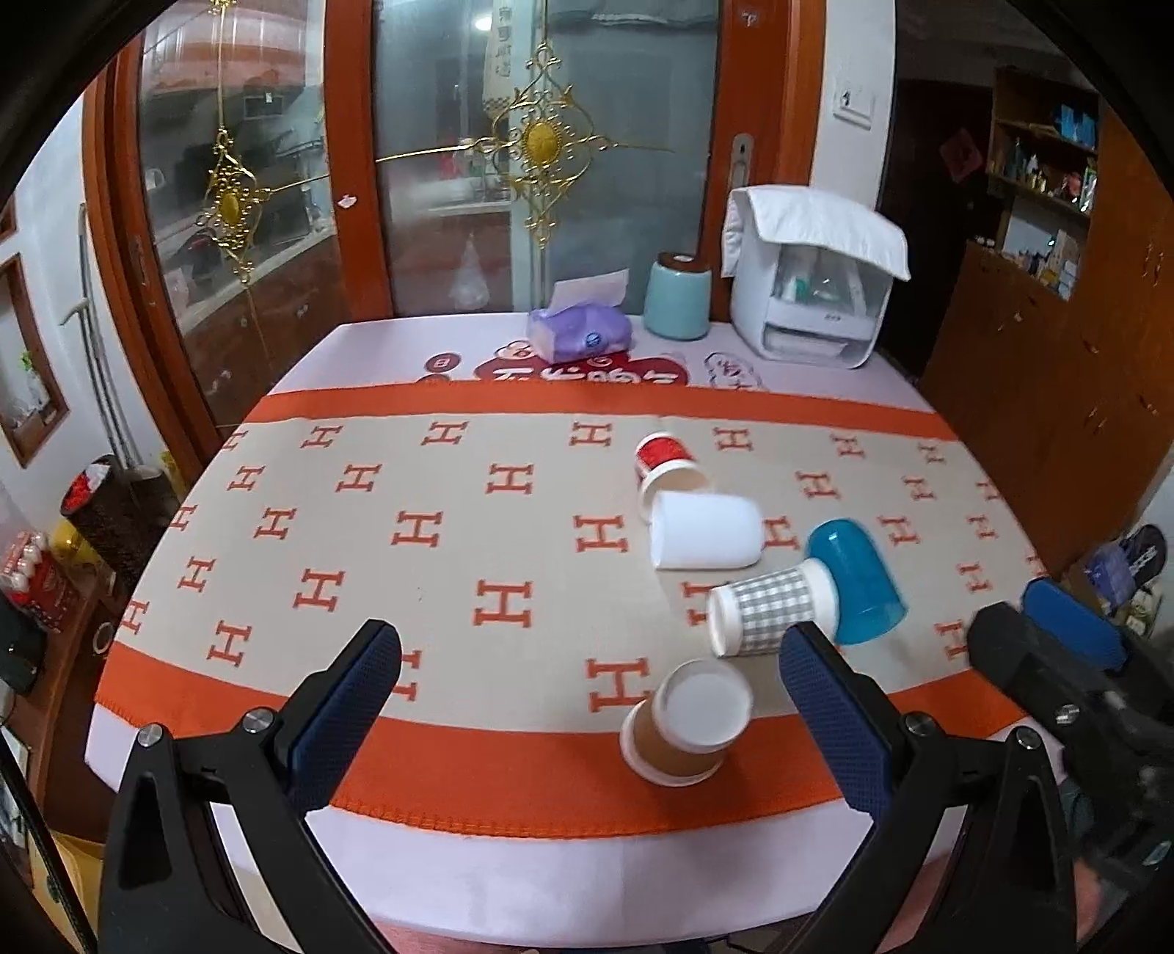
- nearest to cam (the red paper cup at pixel (666,465)|the teal canister): red paper cup
- the purple tissue pack observed depth (centimeters): 61.9
- est. length of the purple tissue pack (centimeters): 15.7
- real distance the red paper cup at pixel (666,465) to the teal canister at pixel (674,303) (centimeters): 41.2
